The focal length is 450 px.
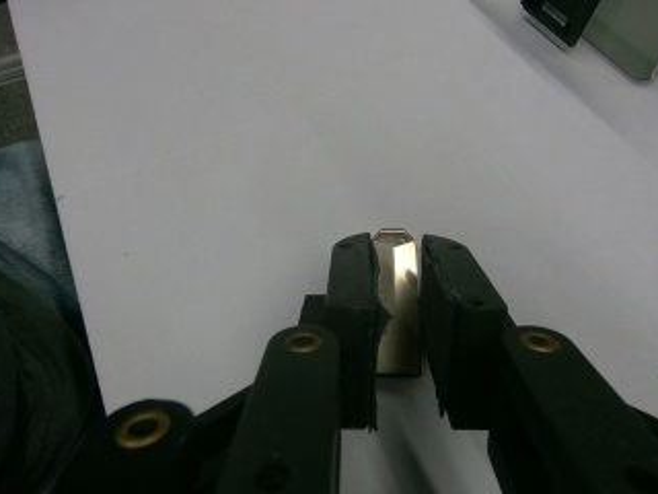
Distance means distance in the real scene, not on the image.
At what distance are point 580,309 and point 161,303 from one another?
0.108m

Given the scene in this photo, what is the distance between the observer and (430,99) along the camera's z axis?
0.148 meters

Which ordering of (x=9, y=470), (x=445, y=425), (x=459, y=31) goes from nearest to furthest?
(x=445, y=425), (x=459, y=31), (x=9, y=470)

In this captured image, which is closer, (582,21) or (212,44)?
(582,21)

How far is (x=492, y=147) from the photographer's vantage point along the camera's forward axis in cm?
13.6

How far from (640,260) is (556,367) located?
0.073 meters

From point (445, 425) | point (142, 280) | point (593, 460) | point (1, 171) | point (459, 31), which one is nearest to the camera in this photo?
point (593, 460)

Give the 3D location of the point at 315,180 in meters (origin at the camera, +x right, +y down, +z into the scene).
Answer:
(-0.004, -0.020, 0.135)

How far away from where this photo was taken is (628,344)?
10.4cm

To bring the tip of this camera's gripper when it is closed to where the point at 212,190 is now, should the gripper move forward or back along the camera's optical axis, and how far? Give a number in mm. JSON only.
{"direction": "forward", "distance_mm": 24}

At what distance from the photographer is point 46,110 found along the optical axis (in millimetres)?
157

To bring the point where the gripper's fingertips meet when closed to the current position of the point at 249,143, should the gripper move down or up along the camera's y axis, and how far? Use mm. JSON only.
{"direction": "up", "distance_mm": 41}

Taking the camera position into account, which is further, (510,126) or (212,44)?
(212,44)

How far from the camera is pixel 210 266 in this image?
123mm

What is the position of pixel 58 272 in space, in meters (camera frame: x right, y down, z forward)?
(-0.142, 0.014, 0.243)

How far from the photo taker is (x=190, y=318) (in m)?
0.116

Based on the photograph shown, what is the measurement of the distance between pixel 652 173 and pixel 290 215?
0.356 ft

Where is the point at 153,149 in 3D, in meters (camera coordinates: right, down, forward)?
(-0.055, -0.031, 0.145)

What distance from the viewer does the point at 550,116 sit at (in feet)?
0.462

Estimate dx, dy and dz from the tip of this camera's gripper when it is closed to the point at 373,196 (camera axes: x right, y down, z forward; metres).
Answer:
(-0.003, -0.023, 0.019)

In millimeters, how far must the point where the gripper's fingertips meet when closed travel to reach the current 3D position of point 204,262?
51

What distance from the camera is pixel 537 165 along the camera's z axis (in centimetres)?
13.1

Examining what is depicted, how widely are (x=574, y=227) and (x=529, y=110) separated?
0.046 m

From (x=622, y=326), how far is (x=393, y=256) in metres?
0.062

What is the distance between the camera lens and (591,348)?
0.341 feet

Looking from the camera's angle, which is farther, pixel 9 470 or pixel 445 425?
pixel 9 470

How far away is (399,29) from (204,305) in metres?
0.124
